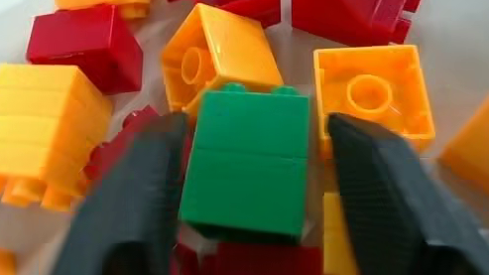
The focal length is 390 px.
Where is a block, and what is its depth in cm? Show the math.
Pixel: (248, 163)
Edge pixels: (241, 230), (252, 92)
Size in pixels = sqrt((252 - 241)^2 + (230 - 92)^2) = 138 px
True size ≈ 3.6 cm
Depth = focal length * true size / size in pixels = 390 * 3.6 / 138 = 10.2 cm
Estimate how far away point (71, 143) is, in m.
0.122
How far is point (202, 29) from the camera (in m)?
0.129
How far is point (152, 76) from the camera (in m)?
0.155
